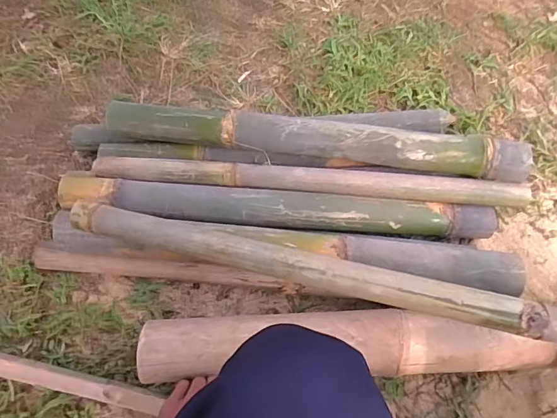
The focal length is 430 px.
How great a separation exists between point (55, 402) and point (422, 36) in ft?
3.161

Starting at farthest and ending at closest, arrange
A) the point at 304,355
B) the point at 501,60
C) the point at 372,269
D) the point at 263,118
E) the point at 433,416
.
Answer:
the point at 501,60, the point at 263,118, the point at 433,416, the point at 372,269, the point at 304,355

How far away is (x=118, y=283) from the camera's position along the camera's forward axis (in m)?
0.720

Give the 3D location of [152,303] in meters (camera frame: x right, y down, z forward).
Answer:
(-0.205, 0.153, 0.696)

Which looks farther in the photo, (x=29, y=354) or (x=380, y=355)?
(x=29, y=354)

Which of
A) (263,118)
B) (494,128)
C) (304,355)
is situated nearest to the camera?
(304,355)

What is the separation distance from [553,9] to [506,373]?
86.8 cm

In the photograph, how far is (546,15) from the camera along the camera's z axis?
38.94 inches

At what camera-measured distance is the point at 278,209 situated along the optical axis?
2.203 feet

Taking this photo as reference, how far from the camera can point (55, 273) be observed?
2.341 ft

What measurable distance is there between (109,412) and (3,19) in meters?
0.854

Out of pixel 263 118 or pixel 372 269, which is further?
pixel 263 118

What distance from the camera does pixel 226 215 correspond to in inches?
26.32

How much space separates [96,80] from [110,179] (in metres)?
0.328

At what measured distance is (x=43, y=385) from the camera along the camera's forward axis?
62.0 centimetres

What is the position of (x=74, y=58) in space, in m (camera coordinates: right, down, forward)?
(-0.431, -0.318, 0.907)

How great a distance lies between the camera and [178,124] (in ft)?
2.335

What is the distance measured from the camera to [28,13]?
95.8cm

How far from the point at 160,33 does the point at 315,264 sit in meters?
0.675

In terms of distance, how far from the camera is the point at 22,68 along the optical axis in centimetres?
88.6

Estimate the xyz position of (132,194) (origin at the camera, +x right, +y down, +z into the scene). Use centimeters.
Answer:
(-22.7, -2.3, 66.7)

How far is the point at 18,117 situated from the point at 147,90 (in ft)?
0.836

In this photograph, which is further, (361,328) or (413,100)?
(413,100)
